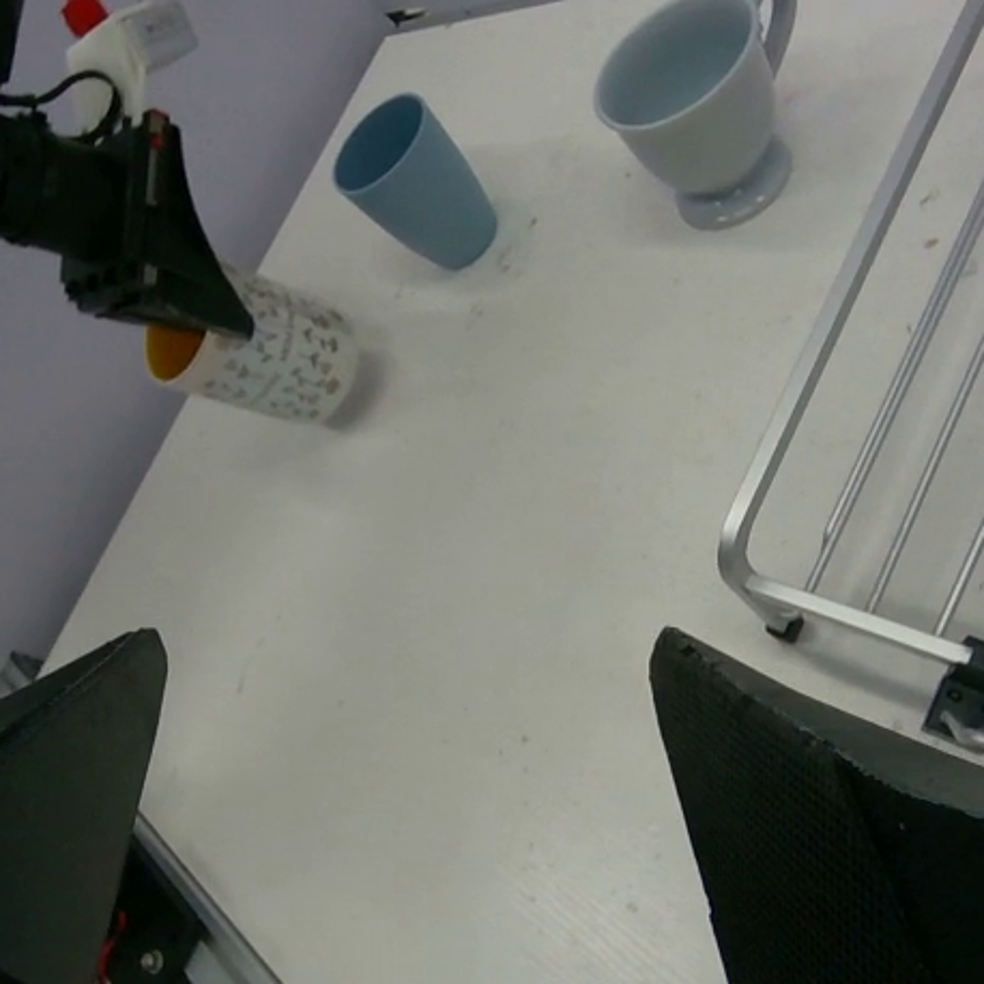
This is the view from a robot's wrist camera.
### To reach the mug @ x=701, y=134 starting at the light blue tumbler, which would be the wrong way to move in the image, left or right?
left

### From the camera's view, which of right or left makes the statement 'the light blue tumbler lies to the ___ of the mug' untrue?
right

